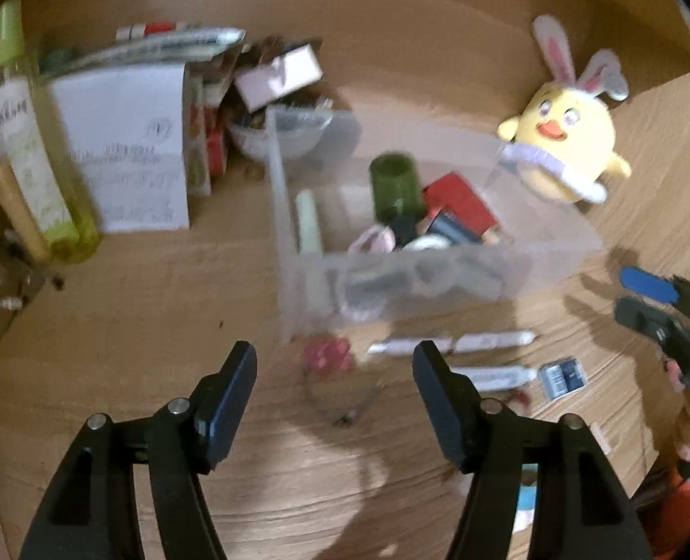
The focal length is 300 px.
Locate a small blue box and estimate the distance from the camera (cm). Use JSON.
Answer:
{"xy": [562, 377], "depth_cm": 18.1}

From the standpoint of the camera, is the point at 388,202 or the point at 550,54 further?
the point at 550,54

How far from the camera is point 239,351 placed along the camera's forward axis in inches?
3.98

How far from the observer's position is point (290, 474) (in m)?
0.130

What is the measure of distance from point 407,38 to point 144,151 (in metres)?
0.302

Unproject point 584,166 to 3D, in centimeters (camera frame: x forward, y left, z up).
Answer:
(27.3, -30.7, 14.0)

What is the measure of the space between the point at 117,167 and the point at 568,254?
0.341 m

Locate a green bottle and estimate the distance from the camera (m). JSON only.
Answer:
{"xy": [395, 184], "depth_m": 0.222}

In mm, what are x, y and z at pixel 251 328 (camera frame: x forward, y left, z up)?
(179, 58, -30)

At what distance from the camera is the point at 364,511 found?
4.85 inches

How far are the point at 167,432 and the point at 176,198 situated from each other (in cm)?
18.8

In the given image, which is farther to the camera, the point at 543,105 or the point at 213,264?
the point at 543,105

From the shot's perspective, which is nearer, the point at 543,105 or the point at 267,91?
the point at 267,91

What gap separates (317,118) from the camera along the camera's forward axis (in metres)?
0.219

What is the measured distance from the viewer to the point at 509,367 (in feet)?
0.573

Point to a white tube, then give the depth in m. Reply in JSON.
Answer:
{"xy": [493, 375], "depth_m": 0.170}

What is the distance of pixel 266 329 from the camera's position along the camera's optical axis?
0.592ft

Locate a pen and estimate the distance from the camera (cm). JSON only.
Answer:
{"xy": [454, 343], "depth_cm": 18.7}

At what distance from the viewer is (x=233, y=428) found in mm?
79

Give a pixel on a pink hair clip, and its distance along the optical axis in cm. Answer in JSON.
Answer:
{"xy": [329, 353], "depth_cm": 17.8}

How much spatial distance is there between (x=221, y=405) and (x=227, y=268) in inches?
5.66

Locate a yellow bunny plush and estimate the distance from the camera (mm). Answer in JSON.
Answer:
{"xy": [567, 144], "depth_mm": 275}

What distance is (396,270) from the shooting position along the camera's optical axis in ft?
0.454
